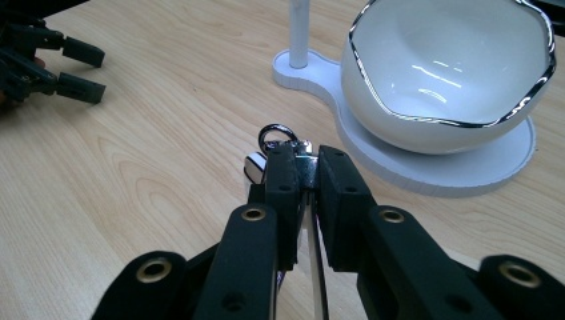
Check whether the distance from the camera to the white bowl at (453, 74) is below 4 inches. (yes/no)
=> No
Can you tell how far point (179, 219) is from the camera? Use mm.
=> I'd say 226 millimetres.
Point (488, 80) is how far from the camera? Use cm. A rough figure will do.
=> About 23 centimetres from the camera.
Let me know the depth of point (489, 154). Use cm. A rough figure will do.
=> That's 23 centimetres.
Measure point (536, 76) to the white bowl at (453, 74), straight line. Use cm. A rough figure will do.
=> Roughly 7 centimetres in a straight line.
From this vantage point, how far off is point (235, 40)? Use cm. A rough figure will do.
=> Approximately 38 centimetres.
